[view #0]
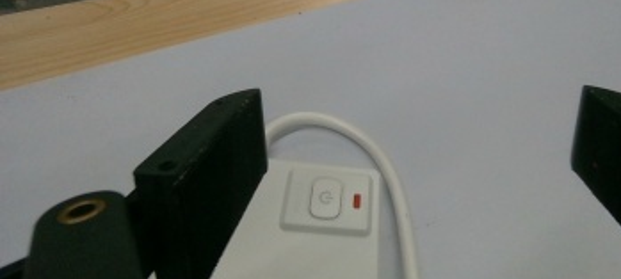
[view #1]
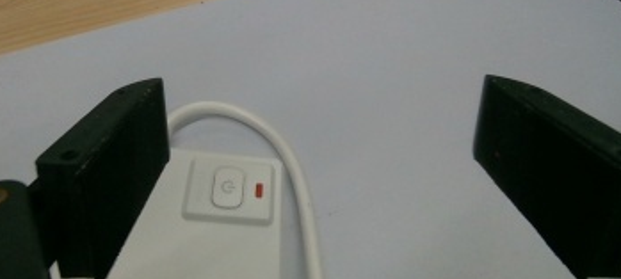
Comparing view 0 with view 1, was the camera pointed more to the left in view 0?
Yes.

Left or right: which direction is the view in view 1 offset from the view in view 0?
Right.

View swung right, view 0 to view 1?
Yes.

